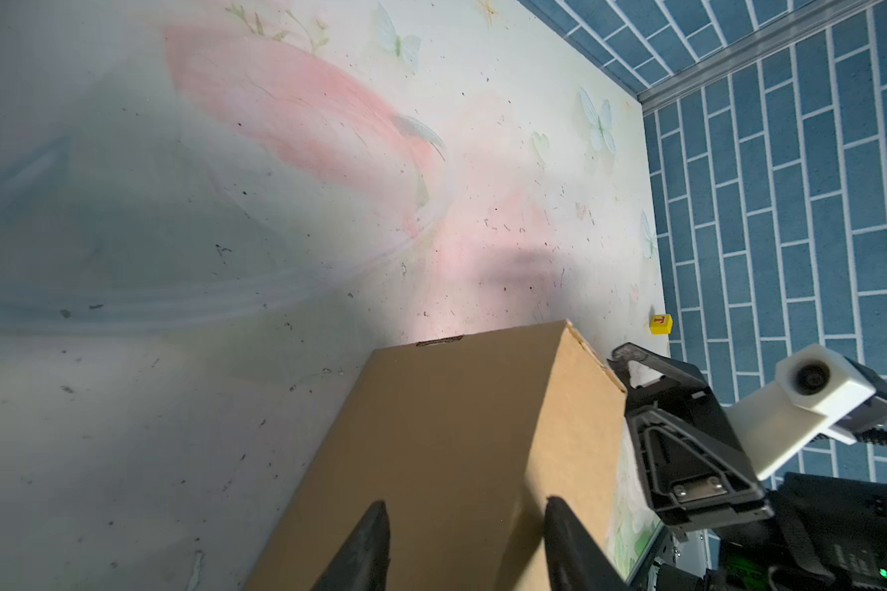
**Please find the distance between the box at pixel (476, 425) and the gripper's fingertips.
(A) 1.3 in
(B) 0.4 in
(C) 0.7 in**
A

